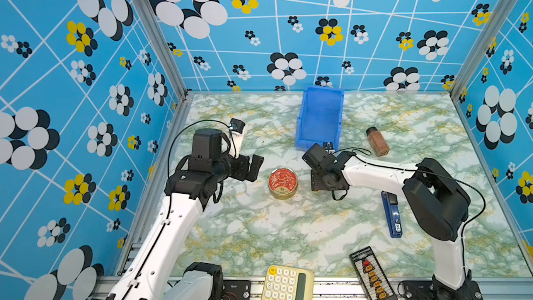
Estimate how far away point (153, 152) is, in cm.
105.6
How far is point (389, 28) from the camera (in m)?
1.029
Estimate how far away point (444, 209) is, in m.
0.516
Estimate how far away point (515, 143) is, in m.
0.931
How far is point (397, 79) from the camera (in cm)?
120.7
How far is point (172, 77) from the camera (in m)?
1.181
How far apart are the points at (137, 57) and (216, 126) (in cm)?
36.0
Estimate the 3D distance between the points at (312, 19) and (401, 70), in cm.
43.8
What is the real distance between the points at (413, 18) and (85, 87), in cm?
102.3
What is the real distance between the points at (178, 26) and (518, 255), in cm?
130.4
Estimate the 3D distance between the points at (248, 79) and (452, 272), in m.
0.963
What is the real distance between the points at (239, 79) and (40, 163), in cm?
73.0
